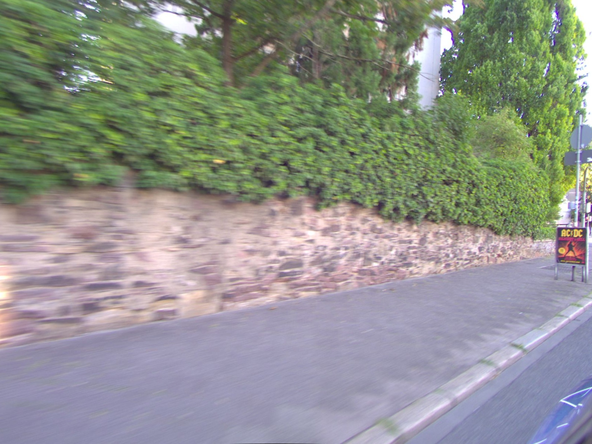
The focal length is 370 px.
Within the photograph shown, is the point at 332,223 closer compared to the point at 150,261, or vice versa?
the point at 150,261

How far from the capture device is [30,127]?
124 inches

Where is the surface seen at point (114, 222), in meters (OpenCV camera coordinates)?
(-2.03, 0.01, 4.00)

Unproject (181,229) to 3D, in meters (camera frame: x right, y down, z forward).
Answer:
(-1.44, 0.09, 4.52)

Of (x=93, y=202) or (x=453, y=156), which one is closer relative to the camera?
(x=93, y=202)

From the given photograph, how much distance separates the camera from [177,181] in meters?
4.26

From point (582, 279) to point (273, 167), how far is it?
847cm

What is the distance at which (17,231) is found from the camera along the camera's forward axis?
11.1 ft

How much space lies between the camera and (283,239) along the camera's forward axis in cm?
569

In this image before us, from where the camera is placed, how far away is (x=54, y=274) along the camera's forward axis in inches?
141

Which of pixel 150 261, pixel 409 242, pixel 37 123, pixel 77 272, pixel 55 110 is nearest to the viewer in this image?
pixel 37 123

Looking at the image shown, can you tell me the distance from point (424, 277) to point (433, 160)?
2.45 m

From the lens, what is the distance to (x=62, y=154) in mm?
3390

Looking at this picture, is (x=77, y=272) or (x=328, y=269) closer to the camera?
(x=77, y=272)

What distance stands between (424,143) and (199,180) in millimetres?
5285

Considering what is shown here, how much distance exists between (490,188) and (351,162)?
226 inches

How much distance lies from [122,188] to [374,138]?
14.2ft

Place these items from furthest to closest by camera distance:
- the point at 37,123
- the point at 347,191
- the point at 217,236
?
the point at 347,191, the point at 217,236, the point at 37,123

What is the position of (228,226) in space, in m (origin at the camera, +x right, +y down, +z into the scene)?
(-0.93, 0.07, 5.00)

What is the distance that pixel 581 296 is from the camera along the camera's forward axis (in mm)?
7313

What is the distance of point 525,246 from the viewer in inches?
513

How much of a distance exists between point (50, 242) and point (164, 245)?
118 cm

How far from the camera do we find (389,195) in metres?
7.08
